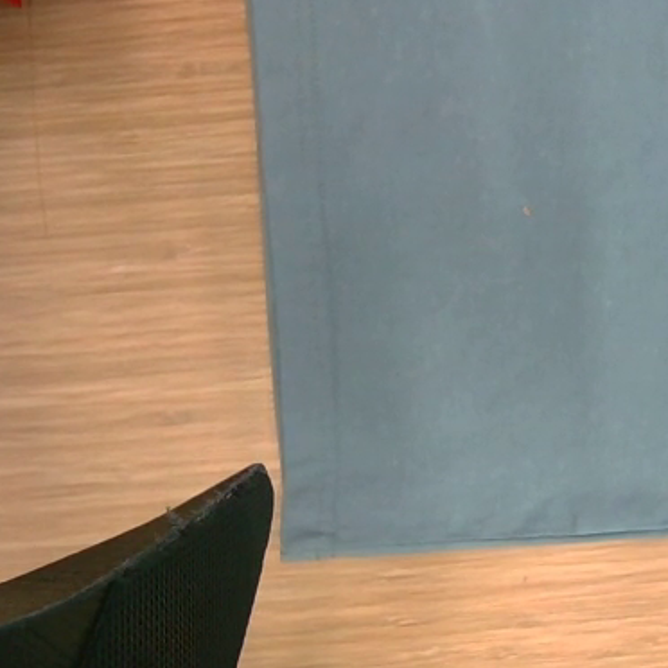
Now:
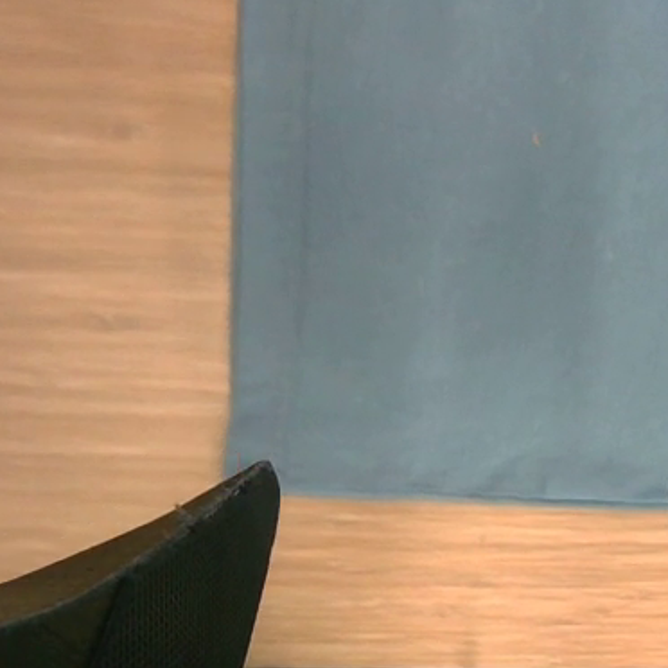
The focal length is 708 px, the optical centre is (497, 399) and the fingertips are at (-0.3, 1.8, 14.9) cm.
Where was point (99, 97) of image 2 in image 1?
[147, 227]
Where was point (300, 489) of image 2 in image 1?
[352, 549]
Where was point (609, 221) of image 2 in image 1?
[603, 273]
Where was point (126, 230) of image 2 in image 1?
[179, 336]
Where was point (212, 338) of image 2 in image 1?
[261, 421]
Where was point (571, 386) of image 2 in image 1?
[589, 427]
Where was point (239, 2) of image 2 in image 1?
[258, 133]
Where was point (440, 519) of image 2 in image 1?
[484, 565]
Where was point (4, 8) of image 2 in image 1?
[67, 168]
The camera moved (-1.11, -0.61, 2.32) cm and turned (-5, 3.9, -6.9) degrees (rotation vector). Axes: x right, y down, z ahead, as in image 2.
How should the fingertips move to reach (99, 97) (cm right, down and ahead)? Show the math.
In image 1: (147, 227)
Lens distortion: small
Corrected for the turn = (147, 227) rotated by (5, -3.9, 6.9) degrees = (103, 105)
Disparity in y = 105 − 97 = 8 px, too small to triangulate
Estimated depth ≈ 24.1 cm
Right of the camera ≈ -13.7 cm
Down from the camera ≈ -10.4 cm
Offset = (right, down, depth) − fingertips = (-13.7, -10.4, 24.1) − (-0.3, 1.8, 14.9) = (-13.4, -12.2, 9.2) cm
Would the fingertips close on that exact spot? no
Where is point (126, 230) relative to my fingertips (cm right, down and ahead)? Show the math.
In image 1: (179, 336)
Lens distortion: small
Corrected for the turn = (179, 336) rotated by (5, -3.9, 6.9) degrees = (128, 227)
Disparity in y = 227 − 230 = -3 px, too small to triangulate
Estimated depth ≈ 25.4 cm
Right of the camera ≈ -13.5 cm
Down from the camera ≈ -6.1 cm
Offset = (right, down, depth) − fingertips = (-13.5, -6.1, 25.4) − (-0.3, 1.8, 14.9) = (-13.2, -7.9, 10.5) cm
Would the fingertips close on that exact spot? no
